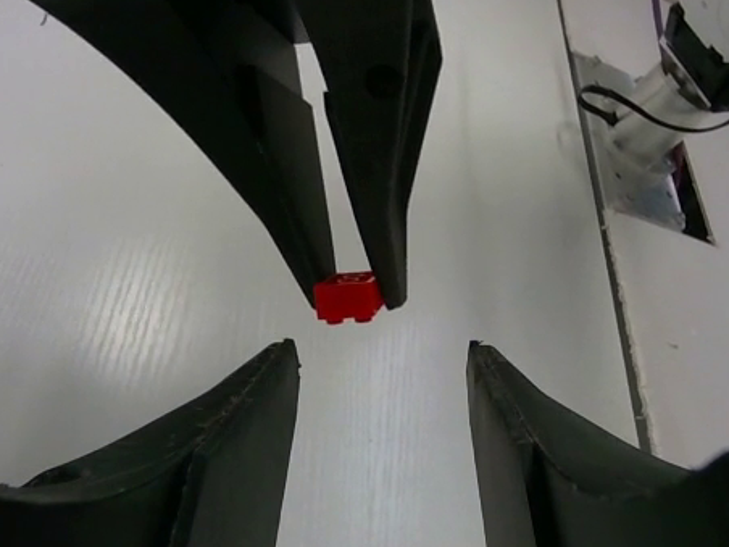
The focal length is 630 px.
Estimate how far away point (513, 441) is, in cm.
9.0
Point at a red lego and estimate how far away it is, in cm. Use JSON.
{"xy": [344, 297], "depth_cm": 17.0}
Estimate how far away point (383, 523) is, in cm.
32.1
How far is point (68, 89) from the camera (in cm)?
36.8
